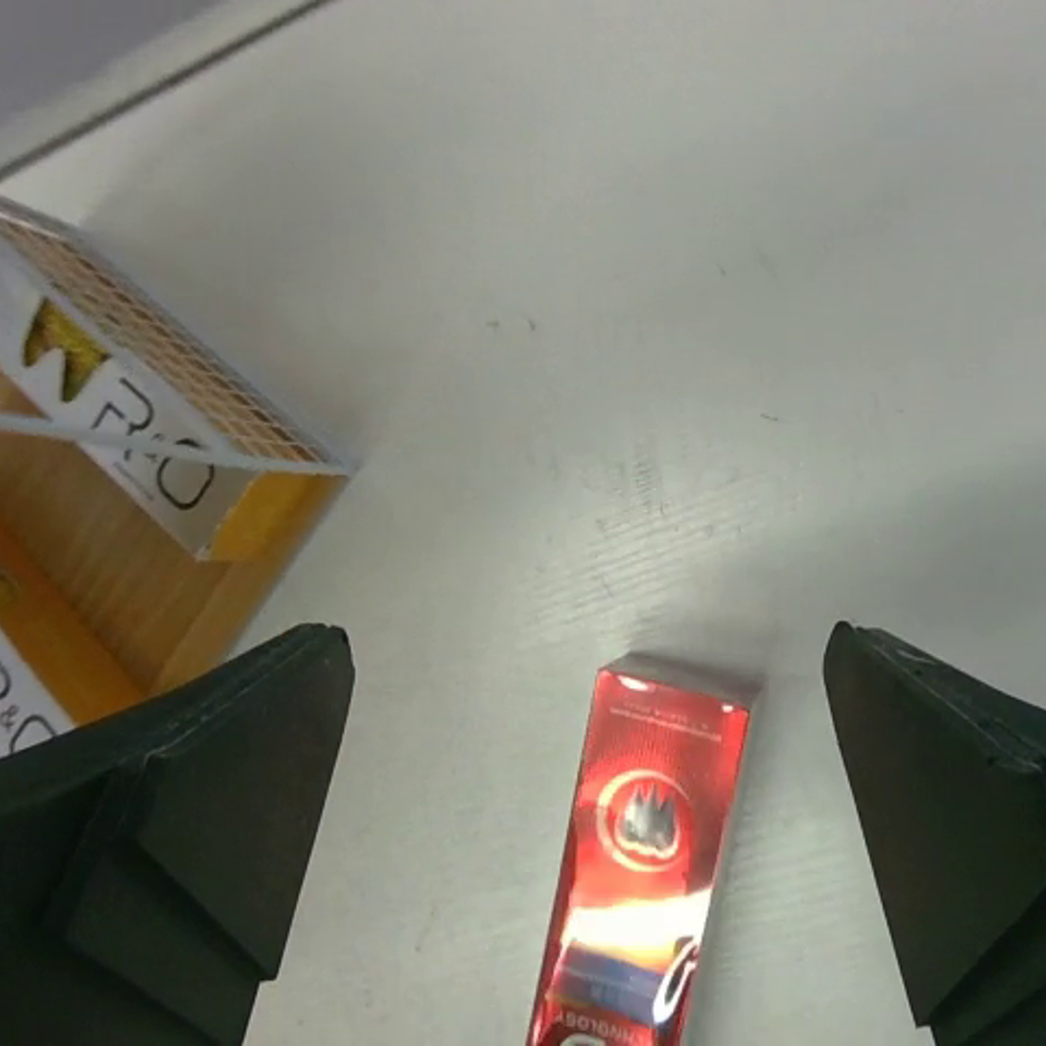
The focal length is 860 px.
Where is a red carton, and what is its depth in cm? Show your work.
Position in the image: (661, 763)
Endpoints: (566, 850), (713, 878)
Apparent size = √((713 − 566)² + (878 − 850)²) = 150 px
Physical size ≈ 5.3 cm
Distance = focal length × physical size / apparent size = 860 × 5.3 / 150 = 30.4 cm
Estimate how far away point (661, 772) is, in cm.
29.8
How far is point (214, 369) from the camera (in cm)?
37.7
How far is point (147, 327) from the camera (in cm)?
36.8
